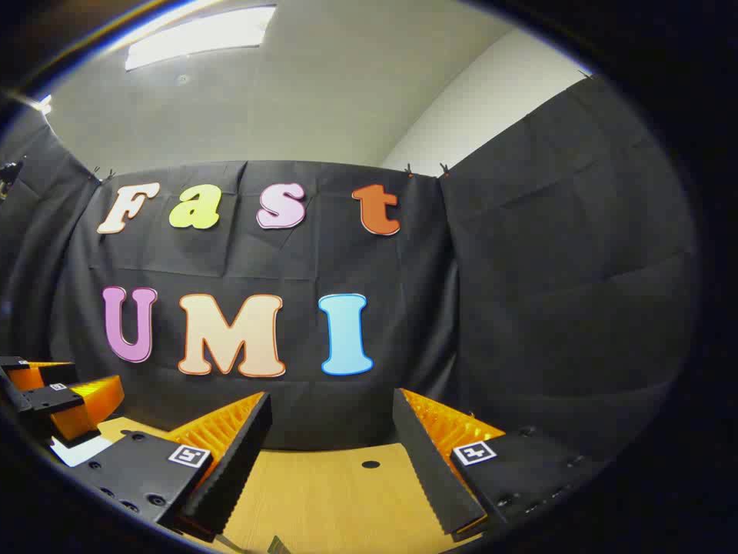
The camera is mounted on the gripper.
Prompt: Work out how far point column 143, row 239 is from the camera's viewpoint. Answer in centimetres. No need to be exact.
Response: 63 centimeters

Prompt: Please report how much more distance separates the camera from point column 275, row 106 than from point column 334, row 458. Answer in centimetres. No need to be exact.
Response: 90 centimeters

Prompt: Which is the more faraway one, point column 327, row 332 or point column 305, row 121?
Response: point column 305, row 121

